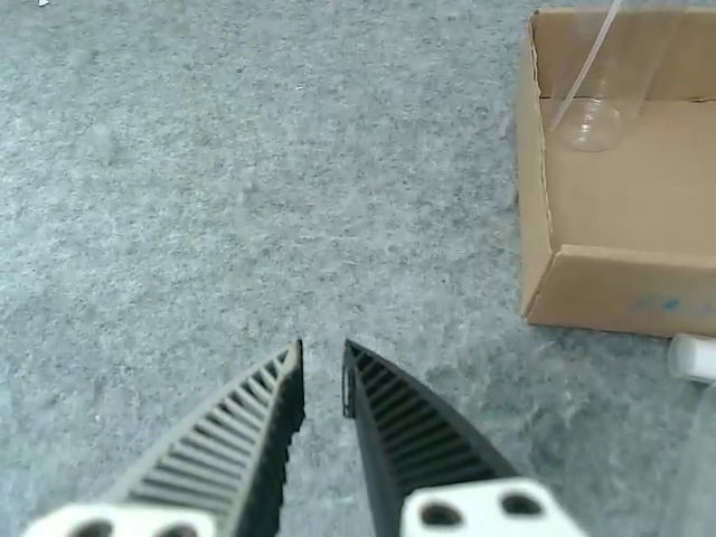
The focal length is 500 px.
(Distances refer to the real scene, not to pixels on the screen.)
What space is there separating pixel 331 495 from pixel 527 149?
17.5 cm

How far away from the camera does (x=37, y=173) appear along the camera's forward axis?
0.307 meters

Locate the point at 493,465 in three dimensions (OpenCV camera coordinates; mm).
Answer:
(23, 32, 84)

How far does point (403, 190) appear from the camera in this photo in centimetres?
27.0

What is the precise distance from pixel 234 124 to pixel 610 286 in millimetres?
233

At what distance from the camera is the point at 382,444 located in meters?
0.093

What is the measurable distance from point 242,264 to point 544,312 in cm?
14.4

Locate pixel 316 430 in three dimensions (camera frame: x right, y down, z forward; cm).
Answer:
(-1.7, 6.4, 20.6)

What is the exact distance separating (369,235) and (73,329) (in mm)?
151

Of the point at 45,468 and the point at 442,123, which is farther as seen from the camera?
the point at 442,123

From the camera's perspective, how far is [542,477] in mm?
189

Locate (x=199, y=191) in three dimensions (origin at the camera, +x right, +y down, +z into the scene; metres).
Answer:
(-0.089, -0.045, 0.285)

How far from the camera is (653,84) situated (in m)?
0.278

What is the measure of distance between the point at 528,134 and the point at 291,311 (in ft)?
0.455

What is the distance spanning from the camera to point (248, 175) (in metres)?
0.289

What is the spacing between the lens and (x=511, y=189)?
0.865 ft

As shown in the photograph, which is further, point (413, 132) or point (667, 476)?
point (413, 132)

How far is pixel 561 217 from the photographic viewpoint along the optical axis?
24.9 centimetres

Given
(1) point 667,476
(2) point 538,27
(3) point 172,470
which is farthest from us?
(2) point 538,27

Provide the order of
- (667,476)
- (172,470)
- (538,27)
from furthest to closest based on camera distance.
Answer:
(538,27), (667,476), (172,470)

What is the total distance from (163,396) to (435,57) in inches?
10.28

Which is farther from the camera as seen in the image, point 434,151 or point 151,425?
point 434,151

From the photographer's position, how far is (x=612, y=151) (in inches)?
10.51
